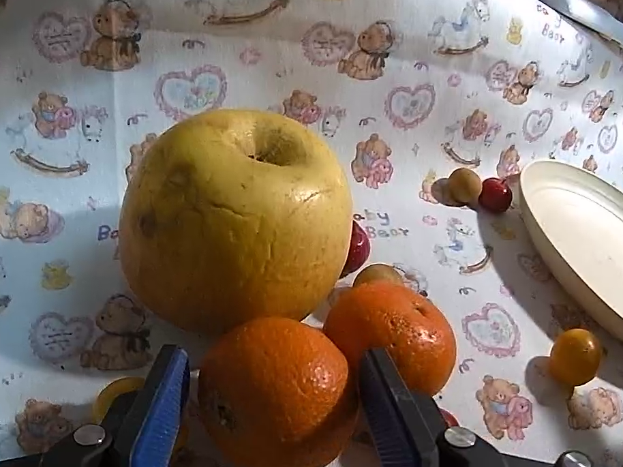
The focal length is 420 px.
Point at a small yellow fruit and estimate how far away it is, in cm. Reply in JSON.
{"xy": [576, 350], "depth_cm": 15.3}
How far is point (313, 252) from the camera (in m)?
0.132
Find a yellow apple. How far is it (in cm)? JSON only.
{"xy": [236, 215], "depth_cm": 12.0}
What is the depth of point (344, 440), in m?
0.110
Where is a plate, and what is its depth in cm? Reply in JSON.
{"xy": [611, 255], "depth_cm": 23.8}
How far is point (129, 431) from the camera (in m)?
0.078
